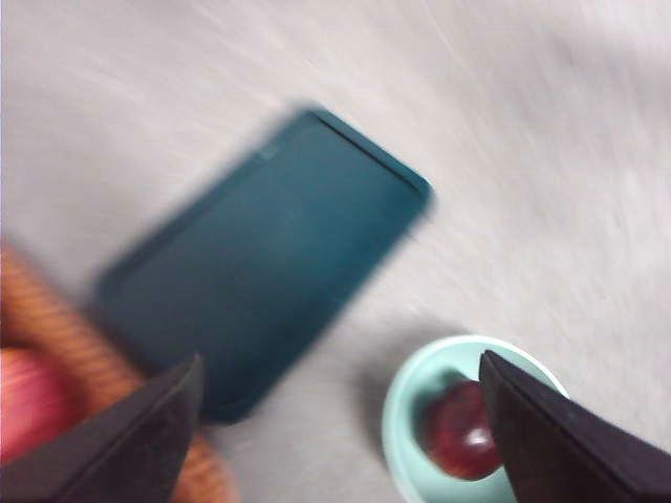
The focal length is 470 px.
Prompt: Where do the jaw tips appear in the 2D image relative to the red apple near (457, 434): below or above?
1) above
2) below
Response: 1) above

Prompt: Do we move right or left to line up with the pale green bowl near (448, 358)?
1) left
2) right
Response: 2) right

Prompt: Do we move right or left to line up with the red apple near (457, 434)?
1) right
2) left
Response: 1) right

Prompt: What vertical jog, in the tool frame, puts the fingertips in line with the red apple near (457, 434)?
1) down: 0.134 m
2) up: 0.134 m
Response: 1) down: 0.134 m

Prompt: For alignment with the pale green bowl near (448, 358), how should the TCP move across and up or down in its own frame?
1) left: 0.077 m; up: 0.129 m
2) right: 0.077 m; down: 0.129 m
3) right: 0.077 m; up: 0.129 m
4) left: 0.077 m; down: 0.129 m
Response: 2) right: 0.077 m; down: 0.129 m

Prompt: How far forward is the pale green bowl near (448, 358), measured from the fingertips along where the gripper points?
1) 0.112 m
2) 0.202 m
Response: 2) 0.202 m

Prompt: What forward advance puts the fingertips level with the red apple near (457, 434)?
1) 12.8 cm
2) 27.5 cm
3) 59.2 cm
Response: 1) 12.8 cm

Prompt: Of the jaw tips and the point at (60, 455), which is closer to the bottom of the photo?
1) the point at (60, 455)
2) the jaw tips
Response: 1) the point at (60, 455)

